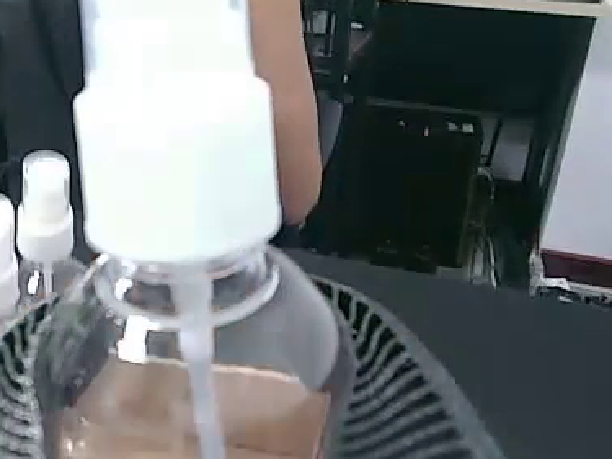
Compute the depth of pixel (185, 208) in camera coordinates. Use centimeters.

9.3 cm

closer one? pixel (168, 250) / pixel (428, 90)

Pixel (168, 250)

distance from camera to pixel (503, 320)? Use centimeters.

44.0 cm

